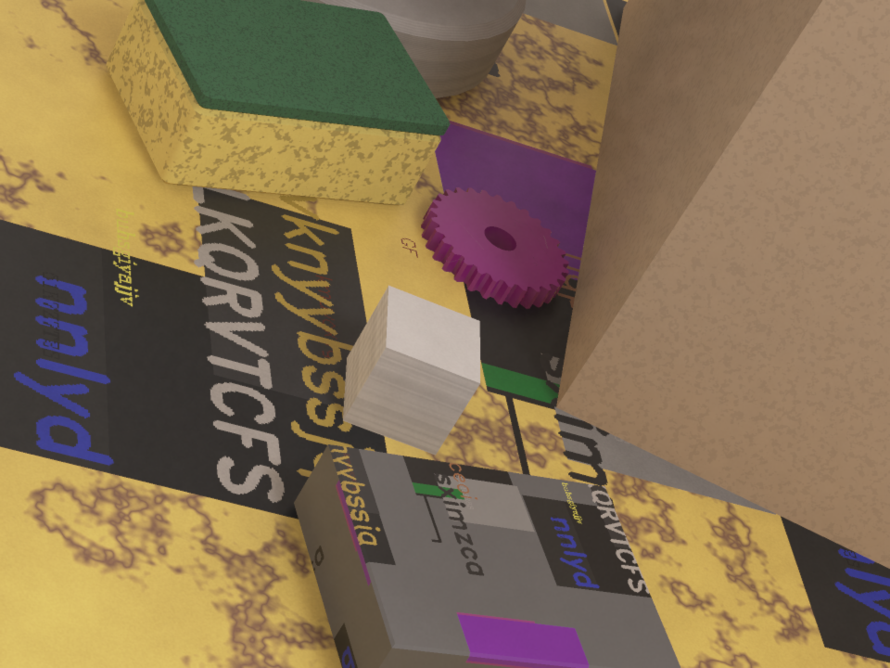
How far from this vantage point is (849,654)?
2.421 ft

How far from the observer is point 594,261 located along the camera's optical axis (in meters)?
0.818

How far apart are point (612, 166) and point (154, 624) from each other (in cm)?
32.3

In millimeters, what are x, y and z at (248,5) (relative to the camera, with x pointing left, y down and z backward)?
(66, -110, -792)

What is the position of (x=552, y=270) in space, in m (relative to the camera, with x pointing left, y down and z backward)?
(-0.037, -0.022, -0.813)

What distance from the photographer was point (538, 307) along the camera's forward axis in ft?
2.646

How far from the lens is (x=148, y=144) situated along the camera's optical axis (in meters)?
0.767

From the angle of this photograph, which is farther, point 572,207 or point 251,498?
point 572,207

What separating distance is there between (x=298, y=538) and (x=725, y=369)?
0.164 metres

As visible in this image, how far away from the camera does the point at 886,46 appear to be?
681mm

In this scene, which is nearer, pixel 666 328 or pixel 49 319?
pixel 49 319

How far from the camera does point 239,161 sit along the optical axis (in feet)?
2.510

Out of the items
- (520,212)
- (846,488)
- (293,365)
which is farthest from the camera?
(520,212)

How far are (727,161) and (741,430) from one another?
0.325 ft

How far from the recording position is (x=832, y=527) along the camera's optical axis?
77.8 centimetres

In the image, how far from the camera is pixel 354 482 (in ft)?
2.128

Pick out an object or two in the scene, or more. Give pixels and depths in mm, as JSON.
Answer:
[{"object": "block", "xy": [413, 370], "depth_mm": 699}, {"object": "gear", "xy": [494, 248], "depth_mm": 807}]

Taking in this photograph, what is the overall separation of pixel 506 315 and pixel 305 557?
164mm
